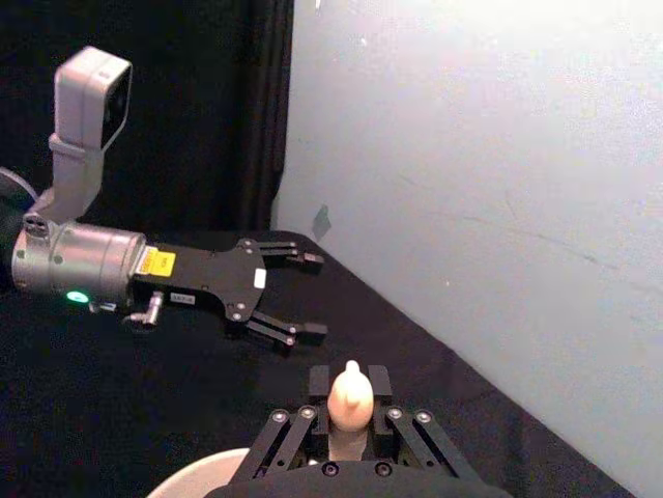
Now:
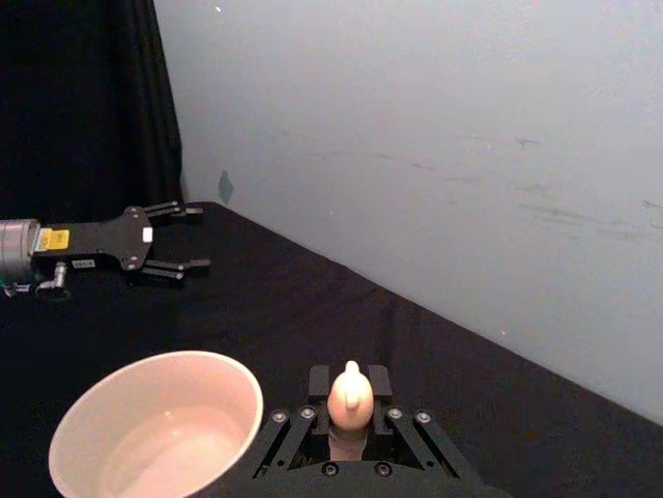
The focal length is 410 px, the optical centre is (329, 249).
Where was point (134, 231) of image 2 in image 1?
[245, 271]
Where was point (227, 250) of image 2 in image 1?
[316, 296]
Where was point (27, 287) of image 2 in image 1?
[113, 307]
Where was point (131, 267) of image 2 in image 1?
[236, 317]
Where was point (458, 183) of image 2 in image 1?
[654, 296]
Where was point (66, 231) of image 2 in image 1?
[172, 255]
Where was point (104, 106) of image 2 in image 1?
[219, 117]
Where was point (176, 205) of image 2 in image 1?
[294, 247]
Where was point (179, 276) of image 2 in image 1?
[290, 341]
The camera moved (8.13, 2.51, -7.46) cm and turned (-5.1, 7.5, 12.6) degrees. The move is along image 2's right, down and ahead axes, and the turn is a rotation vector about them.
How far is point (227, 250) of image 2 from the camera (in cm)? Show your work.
Match in image 1: (316, 296)
Lens distortion: small
Corrected for the turn = (316, 296) rotated by (5.1, -7.5, -12.6) degrees = (269, 267)
Shift in x = 269 − 227 = 42 px
Pixels from centre = 269 − 329 = -60 px
Depth = (focal length × move right − pixels from centre × move ahead) ÷ shift = (410 × 8.13 − (-60) × (-7.46)) ÷ 42 = (3333.3 − 447.6) ÷ 42 = 2885.7 ÷ 42 = 68.7 cm
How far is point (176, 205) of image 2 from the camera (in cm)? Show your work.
Match in image 1: (294, 247)
Lens distortion: small
Corrected for the turn = (294, 247) rotated by (5.1, -7.5, -12.6) degrees = (236, 224)
Shift in x = 236 − 176 = 60 px
Pixels from centre = 236 − 329 = -93 px
Depth = (focal length × move right − pixels from centre × move ahead) ÷ shift = (410 × 8.13 − (-93) × (-7.46)) ÷ 60 = (3333.3 − 693.78) ÷ 60 = 2639.52 ÷ 60 = 44.0 cm
